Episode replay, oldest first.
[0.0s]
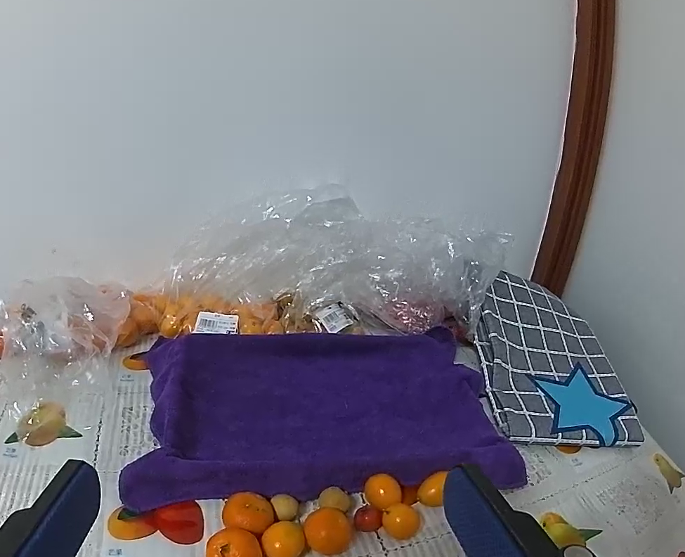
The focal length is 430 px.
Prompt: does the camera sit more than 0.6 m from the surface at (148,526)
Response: No

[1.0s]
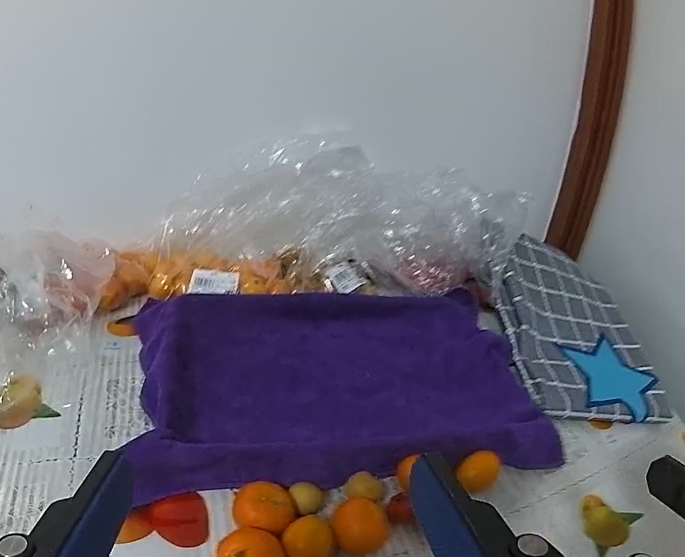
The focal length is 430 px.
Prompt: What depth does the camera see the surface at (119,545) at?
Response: 0.212 m

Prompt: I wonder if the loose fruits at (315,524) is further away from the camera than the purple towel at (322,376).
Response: No

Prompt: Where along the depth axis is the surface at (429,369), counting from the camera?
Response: 0.437 m

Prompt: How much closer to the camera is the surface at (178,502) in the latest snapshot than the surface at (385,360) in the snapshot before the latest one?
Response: 0.290 m

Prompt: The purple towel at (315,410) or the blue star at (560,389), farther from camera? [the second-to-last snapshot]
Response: The blue star

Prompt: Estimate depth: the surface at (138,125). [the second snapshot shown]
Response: 0.465 m

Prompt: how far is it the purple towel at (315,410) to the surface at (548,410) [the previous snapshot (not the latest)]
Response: 0.294 m

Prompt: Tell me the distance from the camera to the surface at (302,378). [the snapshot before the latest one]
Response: 0.498 m

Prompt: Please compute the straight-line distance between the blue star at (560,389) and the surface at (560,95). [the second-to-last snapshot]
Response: 0.531 m

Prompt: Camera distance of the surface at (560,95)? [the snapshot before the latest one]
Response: 0.689 m

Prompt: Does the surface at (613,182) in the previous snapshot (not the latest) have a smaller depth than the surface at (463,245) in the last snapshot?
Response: No

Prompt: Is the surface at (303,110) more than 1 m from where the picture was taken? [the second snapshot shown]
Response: No

